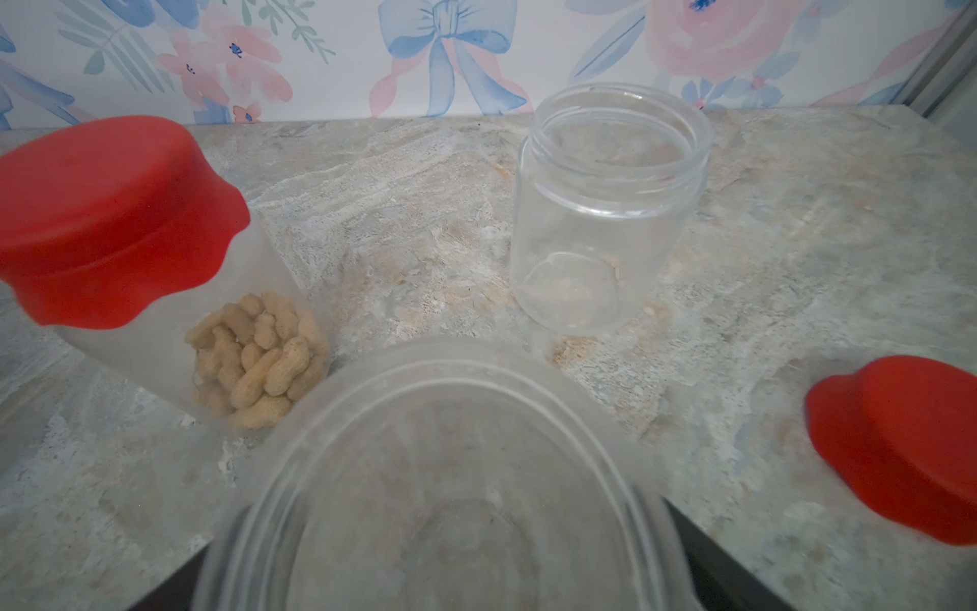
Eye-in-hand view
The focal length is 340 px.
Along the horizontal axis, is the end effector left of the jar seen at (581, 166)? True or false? True
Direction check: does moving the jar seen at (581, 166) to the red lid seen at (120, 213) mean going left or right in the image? Left
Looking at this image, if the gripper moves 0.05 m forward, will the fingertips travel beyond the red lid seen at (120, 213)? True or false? True
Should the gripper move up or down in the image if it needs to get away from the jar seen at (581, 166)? Down
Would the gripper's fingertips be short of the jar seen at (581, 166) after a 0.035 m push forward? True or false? True
